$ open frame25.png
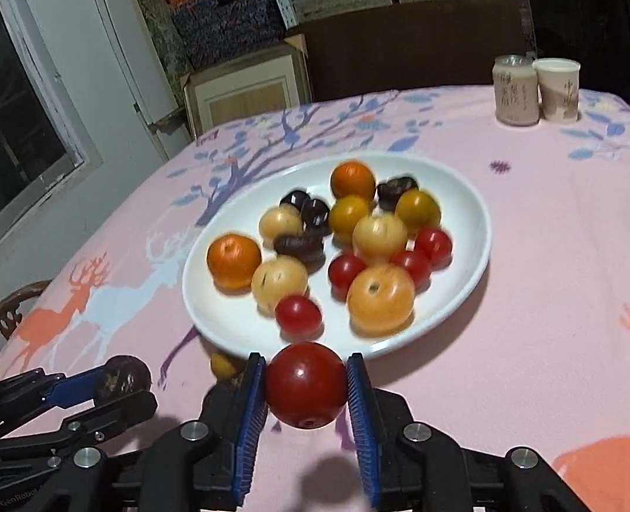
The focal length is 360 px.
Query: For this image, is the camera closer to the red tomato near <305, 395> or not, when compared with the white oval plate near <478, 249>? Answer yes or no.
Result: Yes.
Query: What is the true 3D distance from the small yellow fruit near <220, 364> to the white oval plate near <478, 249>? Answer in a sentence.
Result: distance from the small yellow fruit near <220, 364> to the white oval plate near <478, 249> is roughly 0.195 m
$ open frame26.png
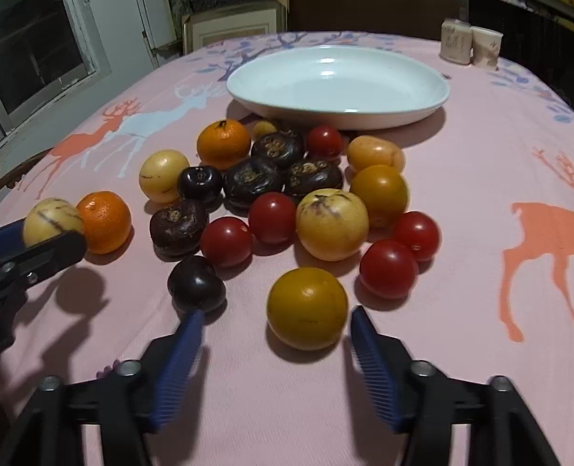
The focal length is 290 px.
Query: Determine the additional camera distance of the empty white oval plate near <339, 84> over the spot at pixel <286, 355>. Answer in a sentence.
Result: The front-to-back separation from the spot at pixel <286, 355> back to the empty white oval plate near <339, 84> is 0.201 m.
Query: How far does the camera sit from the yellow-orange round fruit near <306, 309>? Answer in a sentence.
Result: Along the camera's viewing axis, the yellow-orange round fruit near <306, 309> is 0.115 m out.
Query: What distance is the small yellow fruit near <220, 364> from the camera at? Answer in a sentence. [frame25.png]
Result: Along the camera's viewing axis, the small yellow fruit near <220, 364> is 0.232 m out.
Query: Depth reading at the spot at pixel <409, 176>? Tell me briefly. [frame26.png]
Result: The spot at pixel <409, 176> sits 0.209 m from the camera.
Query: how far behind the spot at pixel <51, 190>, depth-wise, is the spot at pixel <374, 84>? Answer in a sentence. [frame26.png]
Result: The difference in camera distance, the spot at pixel <374, 84> minus the spot at pixel <51, 190>, is 0.068 m.
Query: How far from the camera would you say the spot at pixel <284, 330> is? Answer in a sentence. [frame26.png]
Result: The estimated depth of the spot at pixel <284, 330> from the camera is 0.119 m.
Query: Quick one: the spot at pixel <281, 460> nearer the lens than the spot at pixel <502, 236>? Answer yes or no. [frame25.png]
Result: Yes.
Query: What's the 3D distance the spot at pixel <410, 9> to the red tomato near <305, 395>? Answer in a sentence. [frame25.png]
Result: The spot at pixel <410, 9> and the red tomato near <305, 395> sit about 1.358 m from each other.
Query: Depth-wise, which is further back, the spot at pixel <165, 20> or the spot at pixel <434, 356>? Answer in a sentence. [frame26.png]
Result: As for the spot at pixel <165, 20> and the spot at pixel <434, 356>, the farther away is the spot at pixel <165, 20>.
